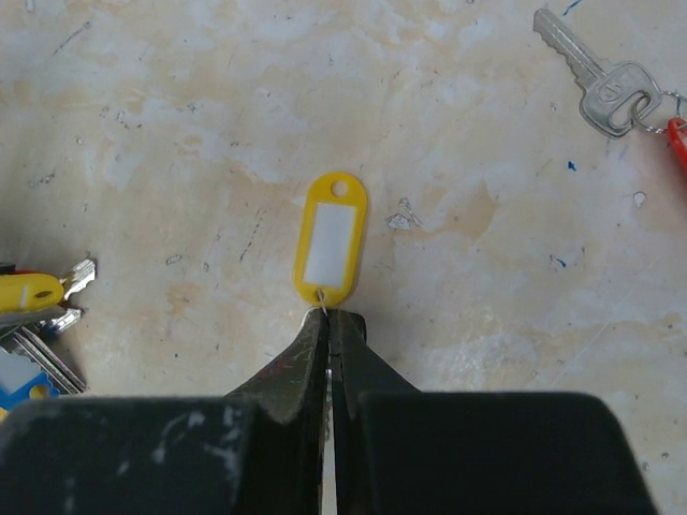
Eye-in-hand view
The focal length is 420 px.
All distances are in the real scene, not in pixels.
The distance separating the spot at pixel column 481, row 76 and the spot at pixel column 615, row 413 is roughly 5.1in.
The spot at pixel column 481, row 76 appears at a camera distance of 5.9in.
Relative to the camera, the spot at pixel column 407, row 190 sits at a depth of 6.0in.
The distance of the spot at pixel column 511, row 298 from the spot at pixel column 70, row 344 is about 6.6in.
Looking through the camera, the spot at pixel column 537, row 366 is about 5.9in away.
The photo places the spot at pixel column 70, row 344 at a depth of 6.4in.
